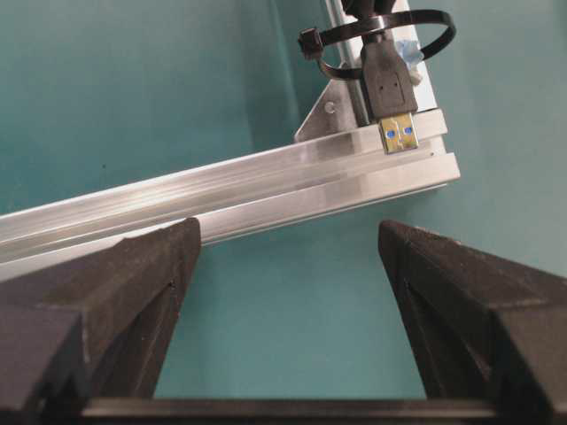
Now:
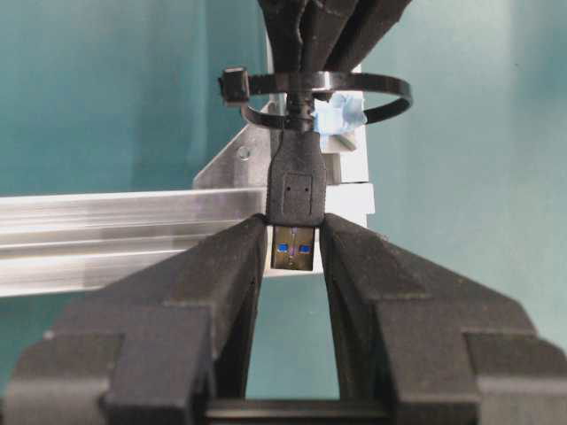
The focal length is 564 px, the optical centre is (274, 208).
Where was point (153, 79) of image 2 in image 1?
[247, 69]
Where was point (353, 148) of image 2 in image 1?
[418, 81]
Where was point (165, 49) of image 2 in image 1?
[251, 44]
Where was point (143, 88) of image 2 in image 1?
[240, 79]
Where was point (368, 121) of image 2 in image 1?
[425, 57]
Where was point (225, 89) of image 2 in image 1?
[304, 46]
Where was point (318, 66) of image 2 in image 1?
[369, 14]
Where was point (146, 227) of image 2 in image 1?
[266, 180]
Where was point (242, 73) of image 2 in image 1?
[314, 32]
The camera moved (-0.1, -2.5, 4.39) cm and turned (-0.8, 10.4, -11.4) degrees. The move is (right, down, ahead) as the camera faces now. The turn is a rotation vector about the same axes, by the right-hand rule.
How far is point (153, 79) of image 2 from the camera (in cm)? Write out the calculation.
In image 1: (247, 69)
Lens distortion: small
Corrected for the turn = (247, 69) rotated by (0.8, -10.4, 11.4) degrees = (173, 45)
Shift in y = 45 − 79 = -34 px
Pixels from centre = 45 − 208 = -163 px
Depth = (focal length × move down − pixels from centre × move ahead) ÷ shift = (564 × (-2.5) − (-163) × 4.39) ÷ (-34) = (-1410 − (-715.57)) ÷ (-34) = -694.43 ÷ (-34) = 20.4 cm
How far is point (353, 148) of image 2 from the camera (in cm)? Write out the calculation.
In image 1: (418, 81)
Lens distortion: small
Corrected for the turn = (418, 81) rotated by (0.8, -10.4, 11.4) degrees = (336, 97)
Shift in y = 97 − 148 = -51 px
Pixels from centre = 97 − 208 = -111 px
Depth = (focal length × move down − pixels from centre × move ahead) ÷ shift = (564 × (-2.5) − (-111) × 4.39) ÷ (-51) = (-1410 − (-487.29)) ÷ (-51) = -922.71 ÷ (-51) = 18.1 cm
